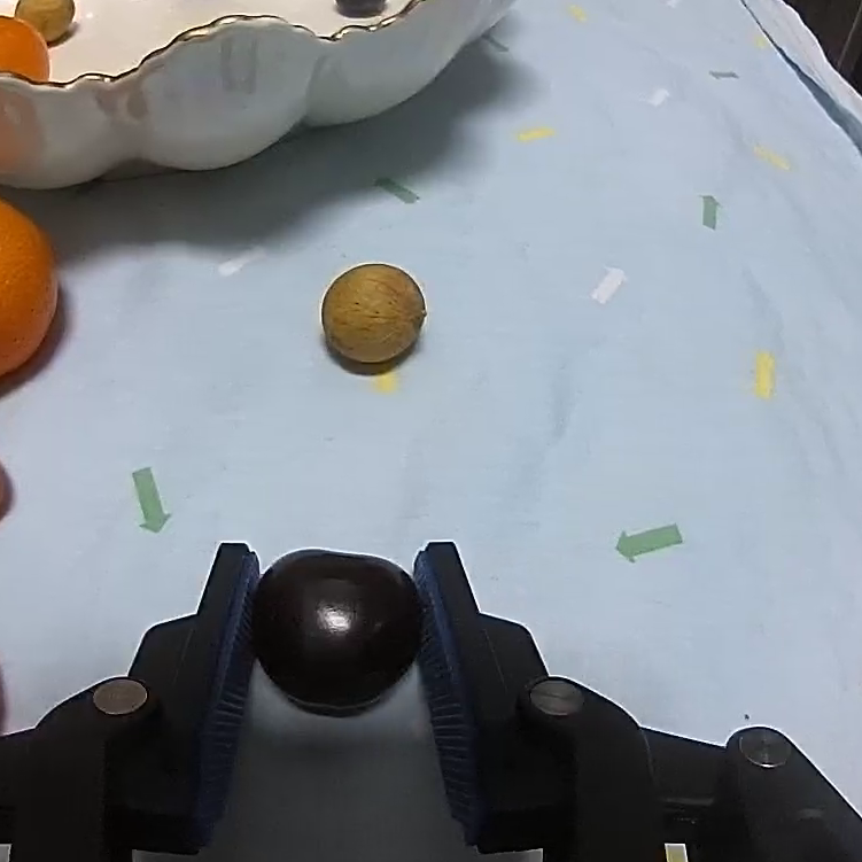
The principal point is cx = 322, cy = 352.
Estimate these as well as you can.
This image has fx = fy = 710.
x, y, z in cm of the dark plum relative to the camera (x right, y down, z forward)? (0.0, 3.9, 10.0)
